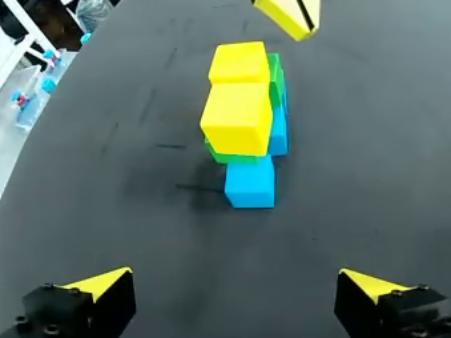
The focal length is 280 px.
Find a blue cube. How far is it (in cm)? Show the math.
Pixel: (249, 188)
Edges: (226, 182), (274, 182)
Size in the image = 274 − 226 = 48 px
True size ≈ 3.2 cm
Depth = focal length × true size / size in the image = 280 × 3.2 / 48 = 18.7 cm
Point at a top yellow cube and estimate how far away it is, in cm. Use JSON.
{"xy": [240, 61], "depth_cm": 15.6}
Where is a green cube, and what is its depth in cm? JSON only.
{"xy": [234, 157], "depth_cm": 16.6}
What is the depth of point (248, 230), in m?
0.202
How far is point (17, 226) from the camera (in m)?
0.258
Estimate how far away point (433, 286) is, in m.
0.149
